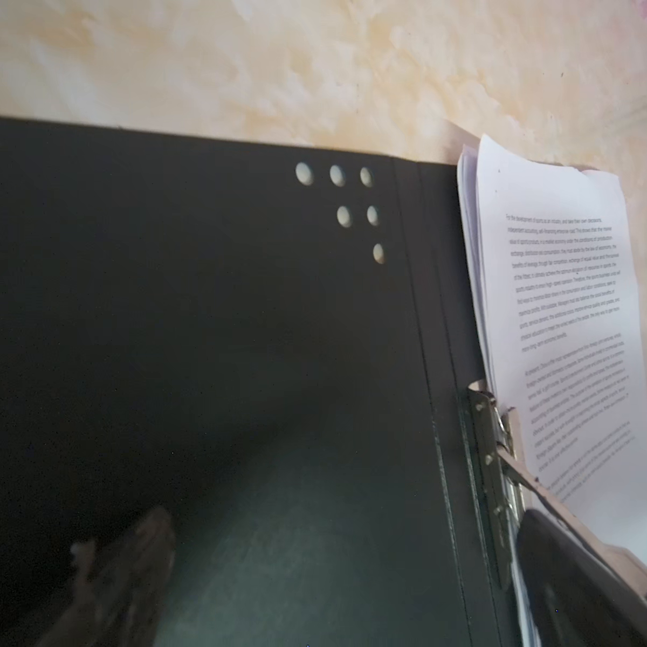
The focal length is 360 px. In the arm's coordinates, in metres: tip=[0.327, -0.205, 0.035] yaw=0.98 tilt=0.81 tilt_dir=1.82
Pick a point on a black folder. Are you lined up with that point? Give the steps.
Black folder: pixel (124, 331)
Where the gripper would land, going straight down: (281, 497)
Offset right in the image ≈ -0.047 m
Offset up in the image ≈ 0.048 m
Image right, in the arm's axes = (cos(yaw), sin(yaw)) = (cos(0.98), sin(0.98)) = (0.557, 0.830)
Image up, in the arm's axes = (-sin(yaw), cos(yaw)) = (-0.830, 0.557)
Move = offset right × image right + offset up × image up = -0.047 × (0.557, 0.830) + 0.048 × (-0.830, 0.557) = (-0.066, -0.012) m
New position = tip + move = (0.327, -0.205) + (-0.066, -0.012) = (0.261, -0.217) m
Distance to move = √((-0.066)² + (-0.012)²) = 0.067 m
Lined up (within 0.02 m)? 0.067 ≥ 0.02, so no
